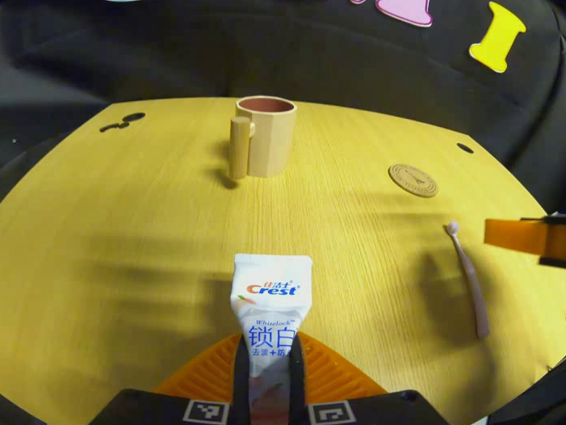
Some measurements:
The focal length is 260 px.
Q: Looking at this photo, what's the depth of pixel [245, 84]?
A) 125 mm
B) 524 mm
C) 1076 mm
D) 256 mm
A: B)
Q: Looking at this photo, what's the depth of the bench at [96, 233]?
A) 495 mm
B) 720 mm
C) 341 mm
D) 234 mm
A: D)
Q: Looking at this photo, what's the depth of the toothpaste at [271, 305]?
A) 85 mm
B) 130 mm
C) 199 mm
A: B)
